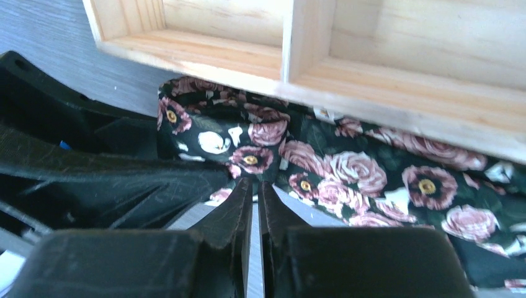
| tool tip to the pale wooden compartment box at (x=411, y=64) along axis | 2 centimeters. |
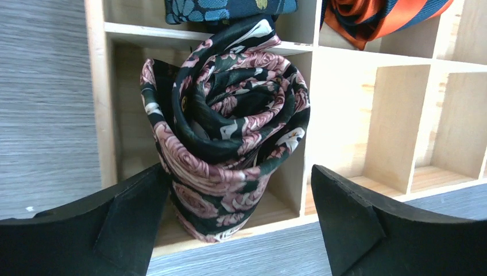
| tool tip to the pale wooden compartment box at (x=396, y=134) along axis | 6 centimeters. |
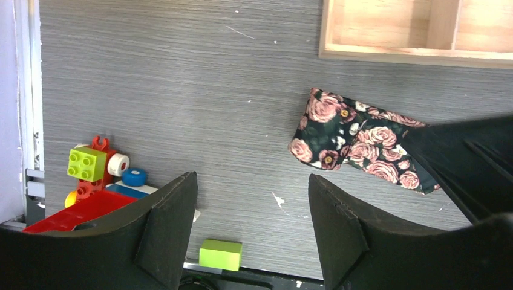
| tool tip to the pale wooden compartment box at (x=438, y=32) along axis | 17 centimeters. |
